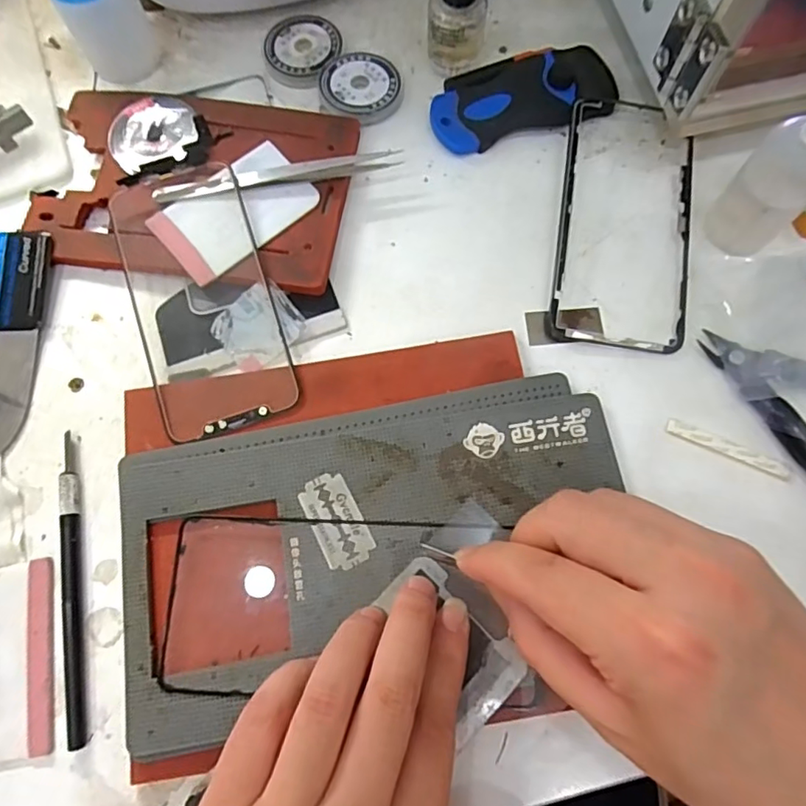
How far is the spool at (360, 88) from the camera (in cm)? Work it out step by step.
Edge pixels: (318, 88), (402, 88)
True span parallel to the image plane ≈ 4.9 cm
Span in the image = 402 - 318 = 84 px
Focal length ≈ 550 px
Distance from the camera = focal length * true span / span in the image = 550 * 4.9 / 84 = 32.1 cm
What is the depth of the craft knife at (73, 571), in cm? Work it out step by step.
Edge pixels: (67, 431), (77, 751)
True span parallel to the image plane ≈ 14.5 cm
Span in the image = sqrt((77 - 67)^2 + (751 - 431)^2) = 320 px
Distance from the camera = focal length * true span / span in the image = 550 * 14.5 / 320 = 24.9 cm
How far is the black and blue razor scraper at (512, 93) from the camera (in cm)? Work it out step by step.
Edge pixels: (430, 126), (611, 73)
True span parallel to the image plane ≈ 10.7 cm
Span in the image = sqrt((611 - 430)^2 + (126 - 73)^2) = 189 px
Distance from the camera = focal length * true span / span in the image = 550 * 10.7 / 189 = 31.1 cm
